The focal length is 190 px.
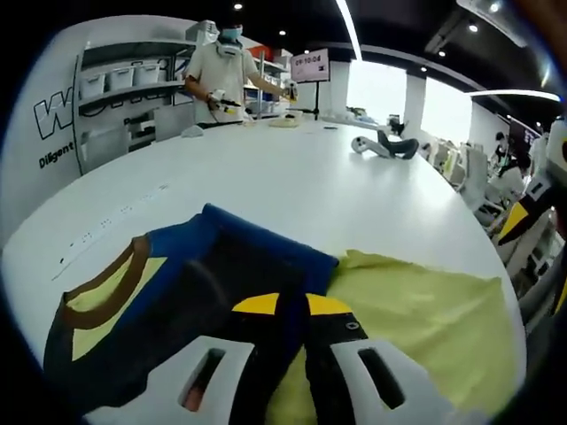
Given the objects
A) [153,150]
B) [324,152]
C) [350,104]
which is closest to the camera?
[324,152]

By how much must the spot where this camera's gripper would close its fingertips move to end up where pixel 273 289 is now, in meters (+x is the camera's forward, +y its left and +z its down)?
(0.002, 0.008, 0.005)

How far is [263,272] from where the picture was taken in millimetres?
137

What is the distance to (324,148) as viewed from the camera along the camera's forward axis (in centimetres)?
55.5

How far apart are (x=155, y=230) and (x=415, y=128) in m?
5.97

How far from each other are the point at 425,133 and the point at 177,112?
576.3cm

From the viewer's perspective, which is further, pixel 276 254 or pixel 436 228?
pixel 436 228

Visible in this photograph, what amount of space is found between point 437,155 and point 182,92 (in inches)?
218.61

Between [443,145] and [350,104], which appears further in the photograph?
[350,104]

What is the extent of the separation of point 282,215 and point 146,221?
0.18m

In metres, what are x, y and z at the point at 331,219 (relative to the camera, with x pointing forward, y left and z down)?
(0.221, -0.052, 0.008)

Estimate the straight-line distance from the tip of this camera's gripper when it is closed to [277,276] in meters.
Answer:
0.01

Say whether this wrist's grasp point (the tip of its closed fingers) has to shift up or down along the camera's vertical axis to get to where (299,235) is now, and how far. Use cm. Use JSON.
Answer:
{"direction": "up", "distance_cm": 2.7}

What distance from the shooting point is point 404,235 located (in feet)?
0.65

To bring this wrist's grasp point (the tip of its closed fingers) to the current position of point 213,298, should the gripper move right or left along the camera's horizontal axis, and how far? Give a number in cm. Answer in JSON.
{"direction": "left", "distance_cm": 4.9}

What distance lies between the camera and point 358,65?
3.97 m

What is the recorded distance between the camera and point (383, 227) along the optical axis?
0.21 meters

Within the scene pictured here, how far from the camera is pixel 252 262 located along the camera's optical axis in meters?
0.14

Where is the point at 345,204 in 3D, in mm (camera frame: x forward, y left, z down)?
(252, -79, -10)

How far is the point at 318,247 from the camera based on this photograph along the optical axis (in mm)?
178

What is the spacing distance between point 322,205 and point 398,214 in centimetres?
11.3

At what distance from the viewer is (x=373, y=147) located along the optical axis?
1.748ft

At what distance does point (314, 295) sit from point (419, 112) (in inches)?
237.04

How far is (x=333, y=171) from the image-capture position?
14.44 inches

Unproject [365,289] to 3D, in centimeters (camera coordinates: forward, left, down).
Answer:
(13.4, -6.3, 6.2)

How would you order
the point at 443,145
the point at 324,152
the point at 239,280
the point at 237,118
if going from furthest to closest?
the point at 443,145 → the point at 237,118 → the point at 324,152 → the point at 239,280

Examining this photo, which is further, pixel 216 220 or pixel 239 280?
pixel 216 220
